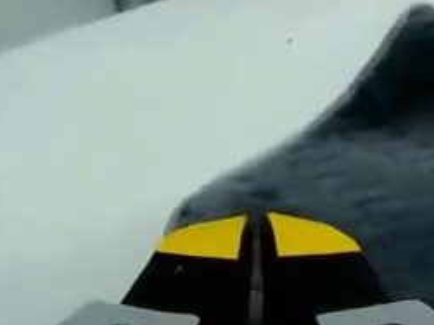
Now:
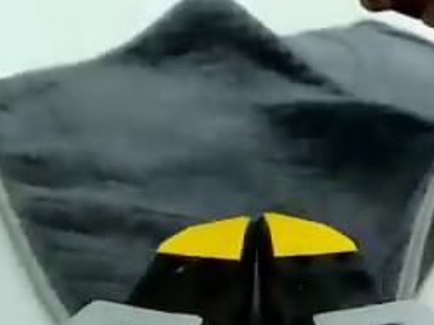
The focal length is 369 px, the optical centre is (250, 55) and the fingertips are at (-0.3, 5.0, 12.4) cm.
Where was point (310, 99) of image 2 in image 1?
out of view
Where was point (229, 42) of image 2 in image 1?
out of view
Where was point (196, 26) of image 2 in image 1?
[429, 63]
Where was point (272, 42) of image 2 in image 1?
out of view
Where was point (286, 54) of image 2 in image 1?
out of view
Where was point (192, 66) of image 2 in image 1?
[432, 115]
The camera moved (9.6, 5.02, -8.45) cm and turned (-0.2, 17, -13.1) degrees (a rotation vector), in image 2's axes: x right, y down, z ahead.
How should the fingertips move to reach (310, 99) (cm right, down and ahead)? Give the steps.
Same point in image 1: out of view, so can't triangulate
Depth by eye ≈ 30.9 cm
Right of the camera = (x - centre x) · depth / focal length = (310 - 250) · 30.9 / 369 = 5.0 cm
Down from the camera = (y - centre y) · depth / focal length = (99 - 55) · 30.9 / 369 = 3.7 cm
Offset = (right, down, depth) - fingertips = (5.0, 3.7, 30.9) - (-0.3, 5.0, 12.4) = (5.3, -1.3, 18.5) cm
Between the fingers? no
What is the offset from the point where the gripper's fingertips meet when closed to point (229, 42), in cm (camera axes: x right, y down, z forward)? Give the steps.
Same point in image 1: out of view, so can't triangulate
Depth by eye ≈ 34.5 cm
Right of the camera = (x - centre x) · depth / focal length = (229 - 250) · 34.5 / 369 = -2.0 cm
Down from the camera = (y - centre y) · depth / focal length = (42 - 55) · 34.5 / 369 = -1.2 cm
Offset = (right, down, depth) - fingertips = (-2.0, -1.2, 34.5) - (-0.3, 5.0, 12.4) = (-1.7, -6.2, 22.1) cm
Between the fingers? no
